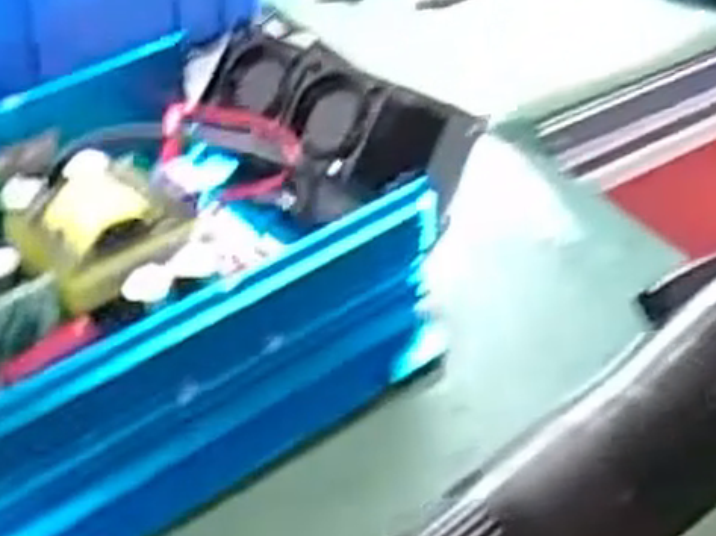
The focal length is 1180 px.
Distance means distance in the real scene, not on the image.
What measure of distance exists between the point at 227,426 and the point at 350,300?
2.09 inches

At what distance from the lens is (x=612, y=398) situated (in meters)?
0.335

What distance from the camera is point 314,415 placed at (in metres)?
0.366

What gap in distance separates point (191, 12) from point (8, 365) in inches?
9.39

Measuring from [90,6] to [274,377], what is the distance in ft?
0.726

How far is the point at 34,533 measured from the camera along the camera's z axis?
32.0 cm

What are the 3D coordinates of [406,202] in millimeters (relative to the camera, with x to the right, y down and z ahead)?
(15, -20, 364)

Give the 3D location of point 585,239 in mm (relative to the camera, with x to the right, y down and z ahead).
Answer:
(84, -11, 448)

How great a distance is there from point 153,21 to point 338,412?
228 millimetres

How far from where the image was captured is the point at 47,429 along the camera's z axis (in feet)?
1.038

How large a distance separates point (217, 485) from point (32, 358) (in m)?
0.065

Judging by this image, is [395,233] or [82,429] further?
[395,233]

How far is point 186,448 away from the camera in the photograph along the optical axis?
34.4 centimetres

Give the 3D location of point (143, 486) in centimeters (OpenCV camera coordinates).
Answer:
(-6.2, 6.3, 33.8)

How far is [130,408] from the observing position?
330mm

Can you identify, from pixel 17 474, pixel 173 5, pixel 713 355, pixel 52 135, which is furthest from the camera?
pixel 173 5

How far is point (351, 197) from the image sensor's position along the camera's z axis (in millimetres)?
394

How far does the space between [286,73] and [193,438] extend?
14.8 cm

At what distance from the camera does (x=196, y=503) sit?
0.342m

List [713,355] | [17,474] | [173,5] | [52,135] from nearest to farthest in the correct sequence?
[17,474], [713,355], [52,135], [173,5]

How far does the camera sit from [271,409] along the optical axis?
0.359 metres

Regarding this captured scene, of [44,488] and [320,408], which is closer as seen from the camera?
[44,488]

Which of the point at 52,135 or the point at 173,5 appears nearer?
the point at 52,135
